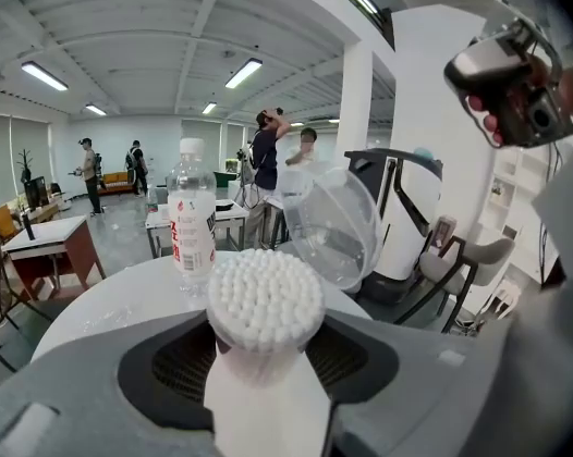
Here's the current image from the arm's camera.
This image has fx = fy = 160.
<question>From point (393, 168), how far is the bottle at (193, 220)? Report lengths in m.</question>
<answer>around 1.20 m</answer>
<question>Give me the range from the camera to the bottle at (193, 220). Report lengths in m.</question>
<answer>around 0.18 m</answer>
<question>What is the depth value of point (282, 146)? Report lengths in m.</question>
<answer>around 5.21 m</answer>
